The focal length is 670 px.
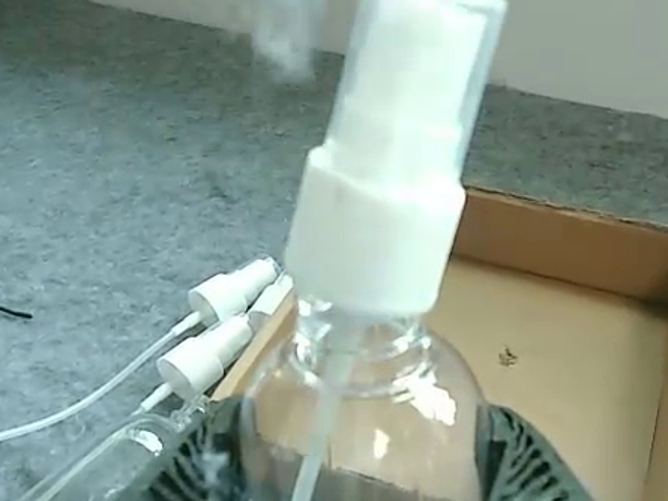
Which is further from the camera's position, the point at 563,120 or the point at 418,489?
the point at 563,120

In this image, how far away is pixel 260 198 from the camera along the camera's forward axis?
394 mm

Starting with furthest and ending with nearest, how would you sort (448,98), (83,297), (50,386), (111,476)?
(83,297) → (50,386) → (111,476) → (448,98)

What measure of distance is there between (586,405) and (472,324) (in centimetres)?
6.2

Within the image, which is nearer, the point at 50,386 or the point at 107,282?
the point at 50,386

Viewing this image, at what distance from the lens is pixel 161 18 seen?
609 millimetres

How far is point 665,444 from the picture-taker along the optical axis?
0.724ft

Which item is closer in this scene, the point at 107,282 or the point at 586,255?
the point at 586,255

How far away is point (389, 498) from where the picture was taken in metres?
0.10

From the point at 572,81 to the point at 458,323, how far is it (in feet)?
0.75

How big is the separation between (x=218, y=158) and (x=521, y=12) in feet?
0.70

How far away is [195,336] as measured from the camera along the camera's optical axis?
31.3 centimetres

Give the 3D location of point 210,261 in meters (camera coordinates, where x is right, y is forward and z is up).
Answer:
(-0.063, 0.353, -0.006)

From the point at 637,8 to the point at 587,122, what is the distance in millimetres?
71

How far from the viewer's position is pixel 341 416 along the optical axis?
10.2 centimetres

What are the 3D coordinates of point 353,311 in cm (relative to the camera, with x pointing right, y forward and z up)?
(0.3, 9.6, -0.9)

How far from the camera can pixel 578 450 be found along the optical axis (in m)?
0.25

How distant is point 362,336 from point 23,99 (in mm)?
483

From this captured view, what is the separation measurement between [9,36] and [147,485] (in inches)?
23.55

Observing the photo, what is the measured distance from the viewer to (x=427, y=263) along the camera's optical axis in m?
0.09

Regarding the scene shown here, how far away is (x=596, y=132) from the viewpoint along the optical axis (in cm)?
42.0

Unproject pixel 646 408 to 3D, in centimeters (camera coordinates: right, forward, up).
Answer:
(12.5, 26.0, -6.3)

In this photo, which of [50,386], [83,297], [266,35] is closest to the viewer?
[50,386]
